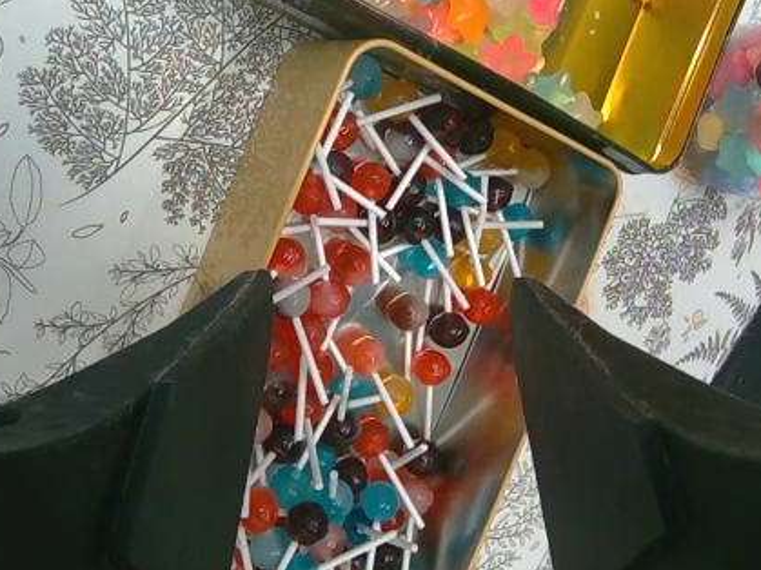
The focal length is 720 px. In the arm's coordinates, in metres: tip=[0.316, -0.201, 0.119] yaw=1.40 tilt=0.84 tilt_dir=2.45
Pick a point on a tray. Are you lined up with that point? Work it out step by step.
Tray: pixel (476, 411)
Spot straight below the gripper: (246, 212)
Error right in the picture ≈ 0.083 m
Error up in the picture ≈ -0.083 m
Picture right, in the arm's axes = (cos(yaw), sin(yaw)) = (cos(1.40), sin(1.40)) = (0.170, 0.985)
Picture up, in the arm's axes = (-sin(yaw), cos(yaw)) = (-0.985, 0.170)
Move = error right × picture right + error up × picture up = 0.083 × (0.170, 0.985) + (-0.083) × (-0.985, 0.170) = (0.096, 0.068) m
Goal = tip + move = (0.316, -0.201) + (0.096, 0.068) = (0.412, -0.133) m
Length of the move = √(0.096² + 0.068²) = 0.118 m
Lined up (within 0.02 m)? 0.118 ≥ 0.02, so no
